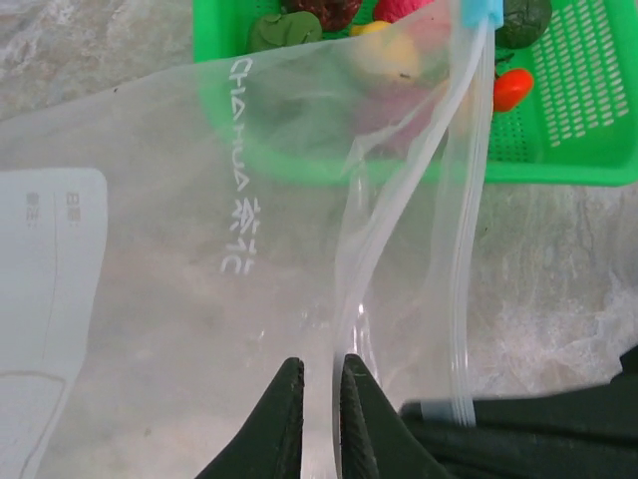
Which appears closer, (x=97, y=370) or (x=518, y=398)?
(x=518, y=398)

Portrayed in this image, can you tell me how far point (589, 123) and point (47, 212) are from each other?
0.468 m

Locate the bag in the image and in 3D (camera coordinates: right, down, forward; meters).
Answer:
(180,230), at (-0.105, -0.009, 0.299)

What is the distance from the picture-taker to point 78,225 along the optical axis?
0.918ft

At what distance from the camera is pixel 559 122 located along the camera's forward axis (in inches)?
15.35

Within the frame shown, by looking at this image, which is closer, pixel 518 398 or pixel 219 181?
pixel 518 398

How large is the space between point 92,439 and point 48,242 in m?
0.138

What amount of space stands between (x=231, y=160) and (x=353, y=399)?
27.7 cm

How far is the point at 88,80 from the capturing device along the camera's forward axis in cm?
30.0

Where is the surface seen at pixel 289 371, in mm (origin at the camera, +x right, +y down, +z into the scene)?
(-6, 28, 83)

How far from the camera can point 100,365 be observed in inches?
10.52

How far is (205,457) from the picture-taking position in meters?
0.274

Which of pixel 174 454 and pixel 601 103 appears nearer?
pixel 174 454

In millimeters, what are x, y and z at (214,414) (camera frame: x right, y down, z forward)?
(-74, 125, 281)

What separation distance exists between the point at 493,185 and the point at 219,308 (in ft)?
0.940

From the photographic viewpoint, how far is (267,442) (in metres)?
0.059

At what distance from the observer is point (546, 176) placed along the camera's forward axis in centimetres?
27.9

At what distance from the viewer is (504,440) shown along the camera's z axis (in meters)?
0.089
